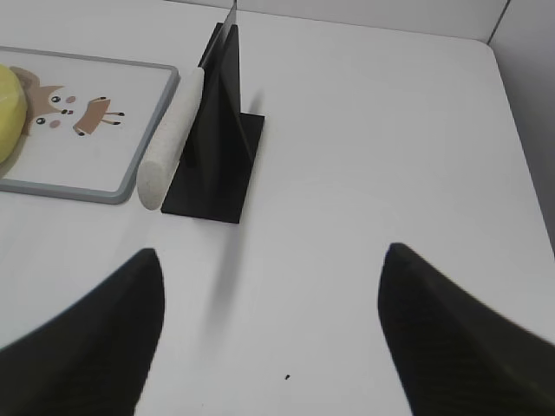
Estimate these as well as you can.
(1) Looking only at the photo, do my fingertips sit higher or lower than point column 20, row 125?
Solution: lower
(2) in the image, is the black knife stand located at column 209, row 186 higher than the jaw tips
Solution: yes
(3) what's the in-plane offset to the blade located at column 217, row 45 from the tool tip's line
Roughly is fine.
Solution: left by 5 centimeters / up by 3 centimeters
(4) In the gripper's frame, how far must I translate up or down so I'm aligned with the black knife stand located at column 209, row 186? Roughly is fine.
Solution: down by 9 centimeters
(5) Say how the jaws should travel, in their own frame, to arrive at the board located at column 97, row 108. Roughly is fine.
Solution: left by 20 centimeters / down by 4 centimeters / forward by 39 centimeters
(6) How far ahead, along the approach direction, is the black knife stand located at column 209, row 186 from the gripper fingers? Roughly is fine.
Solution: about 26 centimeters
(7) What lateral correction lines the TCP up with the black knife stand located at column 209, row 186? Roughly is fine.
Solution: left by 6 centimeters
